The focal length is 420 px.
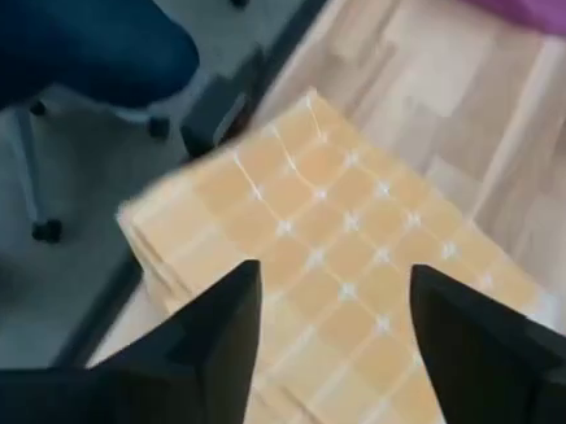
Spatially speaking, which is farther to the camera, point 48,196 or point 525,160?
point 48,196

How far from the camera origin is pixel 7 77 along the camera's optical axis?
0.67m

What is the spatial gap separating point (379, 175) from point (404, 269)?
7.4 centimetres

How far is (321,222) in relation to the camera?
0.31 metres

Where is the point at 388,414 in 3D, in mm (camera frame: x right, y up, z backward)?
(72, -138, -284)

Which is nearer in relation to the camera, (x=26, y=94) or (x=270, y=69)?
(x=270, y=69)

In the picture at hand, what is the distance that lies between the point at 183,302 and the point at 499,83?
0.32m

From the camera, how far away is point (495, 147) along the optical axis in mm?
340

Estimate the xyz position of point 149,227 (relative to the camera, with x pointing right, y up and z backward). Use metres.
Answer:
(-0.093, -0.011, -0.298)

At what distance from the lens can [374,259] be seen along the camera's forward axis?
1.011 feet

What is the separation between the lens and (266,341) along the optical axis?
28.8 cm

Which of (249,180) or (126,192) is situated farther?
(126,192)

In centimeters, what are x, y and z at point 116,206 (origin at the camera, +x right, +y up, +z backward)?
(-43.5, 1.4, -110.9)

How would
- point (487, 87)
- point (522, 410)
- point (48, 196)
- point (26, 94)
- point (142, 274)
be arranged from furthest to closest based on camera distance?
point (48, 196)
point (26, 94)
point (487, 87)
point (142, 274)
point (522, 410)

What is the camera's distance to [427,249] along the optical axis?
31.4 cm

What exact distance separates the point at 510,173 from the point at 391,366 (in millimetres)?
184

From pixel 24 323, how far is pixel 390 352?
40.35 inches

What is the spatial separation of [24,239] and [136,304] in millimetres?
957

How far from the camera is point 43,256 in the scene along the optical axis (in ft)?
3.49

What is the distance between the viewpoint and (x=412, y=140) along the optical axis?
1.095 ft

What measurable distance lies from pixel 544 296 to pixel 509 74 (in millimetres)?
191

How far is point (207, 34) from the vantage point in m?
1.26

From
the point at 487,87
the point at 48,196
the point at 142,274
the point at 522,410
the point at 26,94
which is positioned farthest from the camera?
the point at 48,196
